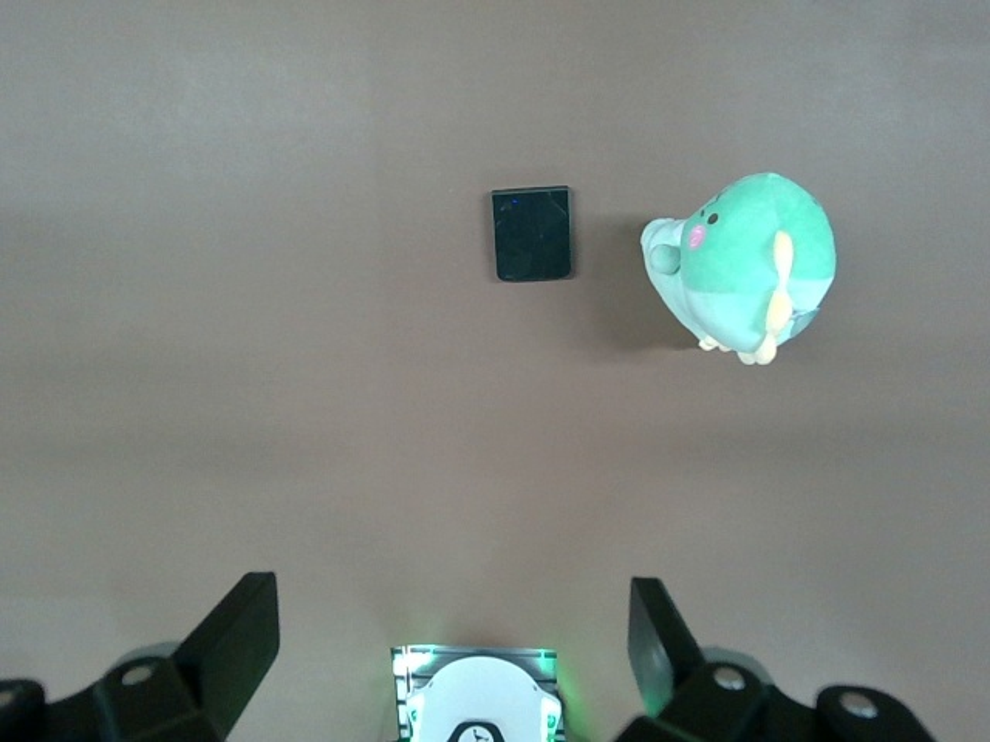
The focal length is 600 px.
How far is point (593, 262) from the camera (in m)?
0.58
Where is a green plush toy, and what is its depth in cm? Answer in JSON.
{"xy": [744, 269], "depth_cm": 40.0}
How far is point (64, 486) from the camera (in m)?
0.68
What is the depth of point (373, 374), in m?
0.62
